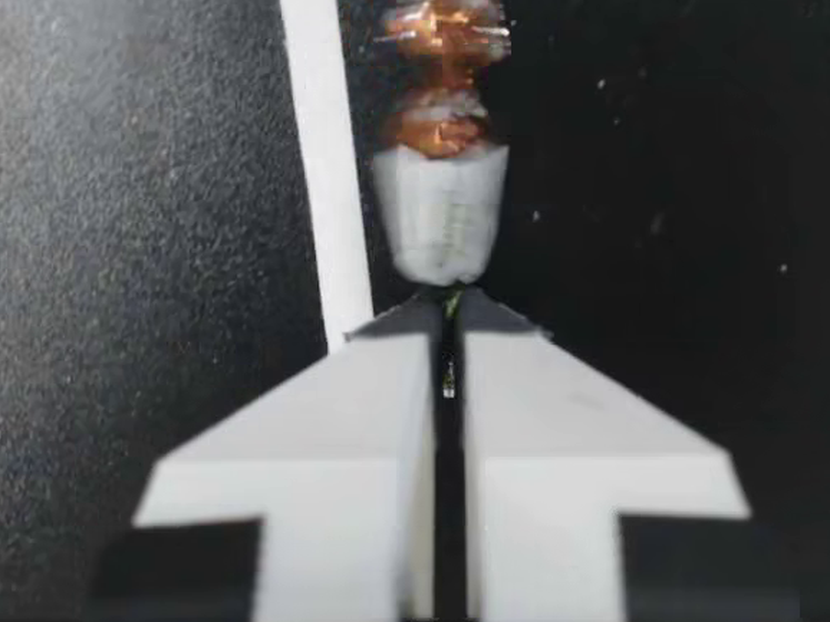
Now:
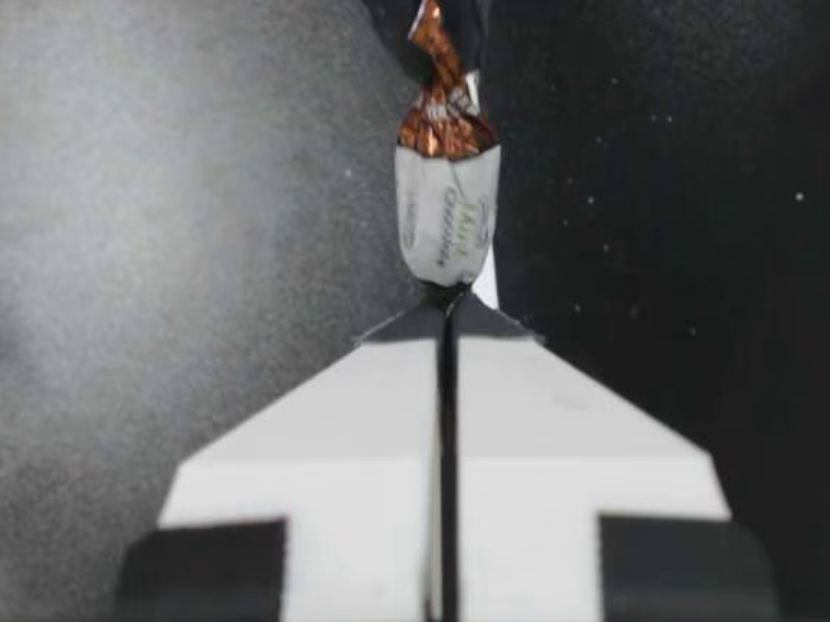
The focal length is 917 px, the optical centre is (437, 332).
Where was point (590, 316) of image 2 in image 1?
[564, 235]
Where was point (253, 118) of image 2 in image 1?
out of view
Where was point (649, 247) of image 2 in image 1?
[705, 79]
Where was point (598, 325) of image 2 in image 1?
[579, 254]
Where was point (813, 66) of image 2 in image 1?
out of view
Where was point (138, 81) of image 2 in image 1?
out of view
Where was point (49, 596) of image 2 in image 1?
out of view
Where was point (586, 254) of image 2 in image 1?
[559, 94]
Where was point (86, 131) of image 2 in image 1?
out of view
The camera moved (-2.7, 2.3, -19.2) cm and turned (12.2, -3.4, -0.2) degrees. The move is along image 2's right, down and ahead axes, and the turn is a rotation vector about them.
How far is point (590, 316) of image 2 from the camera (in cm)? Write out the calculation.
Same point in image 1: (564, 235)
Lens distortion: small
With the camera's turn undone = (564, 235) rotated by (-12.2, 3.4, 0.2) degrees = (620, 432)
Disparity in y = 432 - 316 = 116 px
Pixels from centre = 432 - 332 = 100 px
Depth = (focal length * move down - pixels from centre * move ahead) / disparity = (917 * 2.3 - 100 * (-19.2)) / 116 = (2109.1 - (-1920)) / 116 = 4029.1 / 116 = 34.7 cm
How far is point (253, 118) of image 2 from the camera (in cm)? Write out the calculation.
Same point in image 1: out of view, so can't triangulate
Depth by eye ~ 35.6 cm
